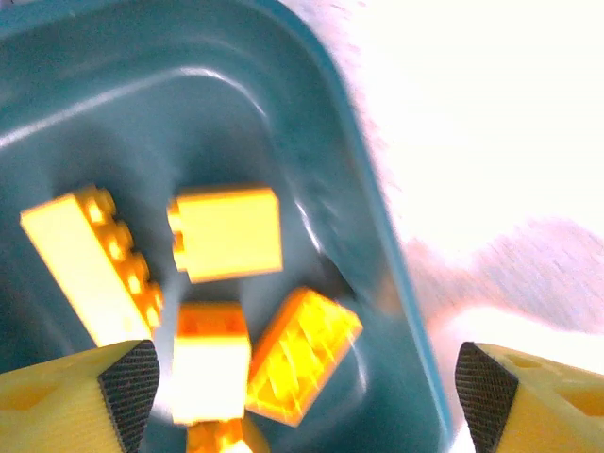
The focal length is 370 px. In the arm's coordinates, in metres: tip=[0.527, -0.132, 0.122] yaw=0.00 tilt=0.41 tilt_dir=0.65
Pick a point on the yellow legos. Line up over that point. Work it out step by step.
Yellow legos: pixel (226, 232)
Where the gripper would land: (256, 273)
Error right in the image ≈ -0.011 m
Error up in the image ≈ 0.019 m
Image right, in the arm's axes = (cos(yaw), sin(yaw)) = (cos(0.00), sin(0.00)) = (1.000, 0.000)
Image up, in the arm's axes = (-sin(yaw), cos(yaw)) = (0.000, 1.000)
Move = error right × image right + error up × image up = -0.011 × (1.000, 0.000) + 0.019 × (0.000, 1.000) = (-0.011, 0.019) m
New position = tip + move = (0.527, -0.132) + (-0.011, 0.019) = (0.516, -0.113) m
Distance to move = √((-0.011)² + 0.019²) = 0.022 m
Lined up already (within 0.02 m)? 0.022 ≥ 0.02, so no
